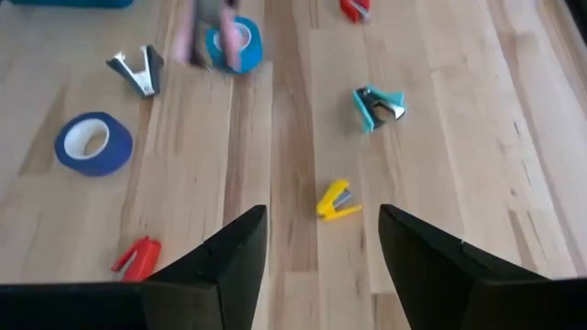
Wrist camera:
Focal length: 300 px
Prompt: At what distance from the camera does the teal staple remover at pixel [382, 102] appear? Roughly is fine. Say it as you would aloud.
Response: thirty centimetres

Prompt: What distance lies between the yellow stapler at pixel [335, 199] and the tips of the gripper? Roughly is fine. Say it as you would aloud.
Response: sixteen centimetres

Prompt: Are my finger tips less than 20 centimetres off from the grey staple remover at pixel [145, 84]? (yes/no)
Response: no

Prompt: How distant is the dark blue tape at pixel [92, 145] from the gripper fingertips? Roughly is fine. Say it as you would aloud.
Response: thirty-one centimetres

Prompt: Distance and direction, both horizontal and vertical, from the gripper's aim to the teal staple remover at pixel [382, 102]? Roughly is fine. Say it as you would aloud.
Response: right by seven centimetres / up by one centimetre

